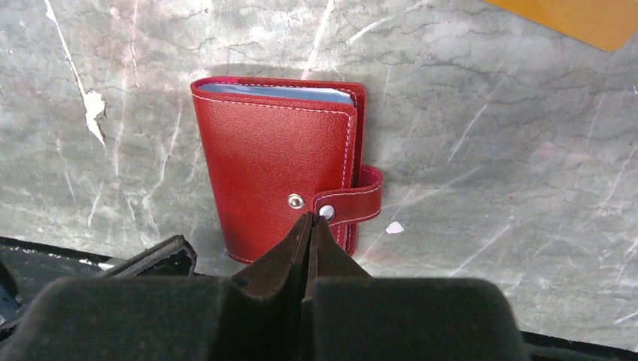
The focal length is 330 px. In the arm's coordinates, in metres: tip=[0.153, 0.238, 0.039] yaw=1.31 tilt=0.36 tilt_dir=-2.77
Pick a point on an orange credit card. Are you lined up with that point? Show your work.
Orange credit card: at (599, 22)
Going straight down, the gripper lands at: (318, 204)
Offset right in the picture ≈ 0.097 m
Offset up in the picture ≈ 0.082 m
Picture right, in the arm's axes = (cos(yaw), sin(yaw)) = (cos(1.31), sin(1.31)) = (0.258, 0.966)
Picture up, in the arm's axes = (-sin(yaw), cos(yaw)) = (-0.966, 0.258)
Move = offset right × picture right + offset up × picture up = 0.097 × (0.258, 0.966) + 0.082 × (-0.966, 0.258) = (-0.054, 0.115) m
Goal = tip + move = (0.153, 0.238) + (-0.054, 0.115) = (0.099, 0.353) m
Distance to move = √((-0.054)² + 0.115²) = 0.127 m
Lined up (within 0.02 m)? 0.127 ≥ 0.02, so no
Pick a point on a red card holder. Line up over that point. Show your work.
Red card holder: at (282, 143)
Going straight down, the gripper lands at: (318, 204)
Offset right in the picture ≈ -0.016 m
Offset up in the picture ≈ 0.031 m
Picture right, in the arm's axes = (cos(yaw), sin(yaw)) = (cos(1.31), sin(1.31)) = (0.258, 0.966)
Picture up, in the arm's axes = (-sin(yaw), cos(yaw)) = (-0.966, 0.258)
Move = offset right × picture right + offset up × picture up = -0.016 × (0.258, 0.966) + 0.031 × (-0.966, 0.258) = (-0.034, -0.007) m
Goal = tip + move = (0.153, 0.238) + (-0.034, -0.007) = (0.119, 0.231) m
Distance to move = √((-0.034)² + (-0.007)²) = 0.035 m
Already lined up (within 0.02 m)? 0.035 ≥ 0.02, so no
